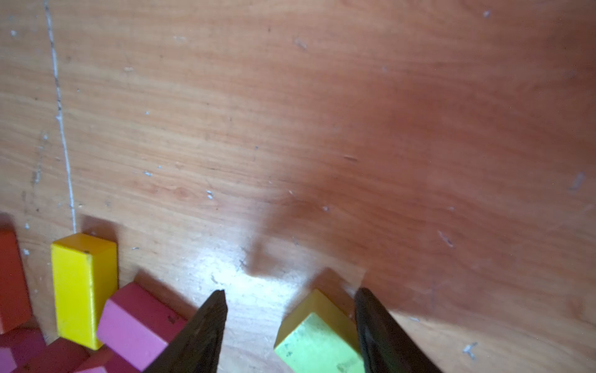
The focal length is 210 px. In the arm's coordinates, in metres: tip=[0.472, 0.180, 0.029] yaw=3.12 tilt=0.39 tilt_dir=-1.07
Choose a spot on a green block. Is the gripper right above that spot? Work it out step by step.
Green block: pixel (318, 342)
Spot straight below the gripper: (298, 288)
Gap right in the image ≈ 0.011 m
Gap up in the image ≈ -0.014 m
Image right, in the arm's axes = (cos(yaw), sin(yaw)) = (cos(3.12), sin(3.12)) = (-1.000, 0.022)
Image up, in the arm's axes = (-sin(yaw), cos(yaw)) = (-0.022, -1.000)
Move = gap right * image right + gap up * image up = 0.011 * (-1.000, 0.022) + (-0.014) * (-0.022, -1.000) = (-0.011, 0.014) m
New position = tip + move = (0.472, 0.180) + (-0.011, 0.014) = (0.461, 0.194) m
Distance to move = sqrt((-0.011)^2 + 0.014^2) = 0.018 m
Lined up (within 0.02 m)? 0.018 < 0.02, so yes
